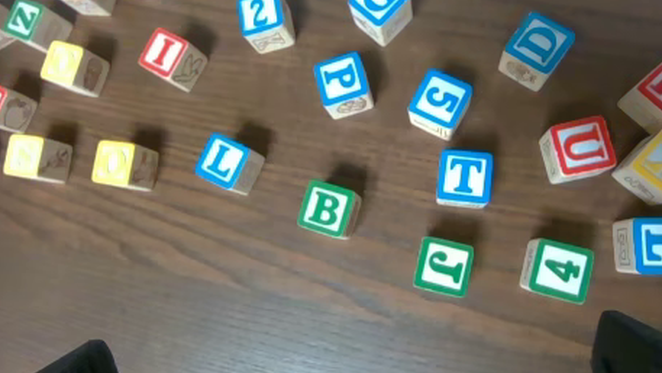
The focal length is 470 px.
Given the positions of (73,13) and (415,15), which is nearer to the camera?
(415,15)

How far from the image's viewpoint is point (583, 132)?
26.4cm

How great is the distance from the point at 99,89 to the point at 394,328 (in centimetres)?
28.7

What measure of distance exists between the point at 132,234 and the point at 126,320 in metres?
0.062

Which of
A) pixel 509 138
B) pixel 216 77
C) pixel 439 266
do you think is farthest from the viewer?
pixel 216 77

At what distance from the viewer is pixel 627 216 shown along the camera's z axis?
0.280 meters

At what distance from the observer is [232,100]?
34.8 centimetres

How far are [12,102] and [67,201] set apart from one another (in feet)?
0.283

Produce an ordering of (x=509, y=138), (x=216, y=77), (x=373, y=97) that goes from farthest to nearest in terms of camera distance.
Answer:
(x=216, y=77)
(x=373, y=97)
(x=509, y=138)

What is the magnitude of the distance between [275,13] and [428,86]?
0.114m

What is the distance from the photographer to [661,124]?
26.6 cm

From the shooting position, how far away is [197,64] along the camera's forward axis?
34.7 cm

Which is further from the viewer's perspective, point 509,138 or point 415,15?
point 415,15

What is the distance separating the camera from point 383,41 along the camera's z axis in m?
0.320

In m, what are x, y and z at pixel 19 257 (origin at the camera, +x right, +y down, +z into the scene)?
(-0.244, 0.056, 0.369)

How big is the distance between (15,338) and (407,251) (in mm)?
307

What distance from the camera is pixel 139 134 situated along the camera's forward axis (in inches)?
14.20

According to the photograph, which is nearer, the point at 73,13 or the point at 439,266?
the point at 439,266

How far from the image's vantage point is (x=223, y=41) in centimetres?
35.6

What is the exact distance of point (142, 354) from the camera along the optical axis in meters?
0.335

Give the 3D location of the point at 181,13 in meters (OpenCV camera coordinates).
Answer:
(-0.116, -0.134, 0.368)

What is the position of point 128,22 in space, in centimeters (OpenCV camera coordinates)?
(-16.2, -13.1, 37.8)
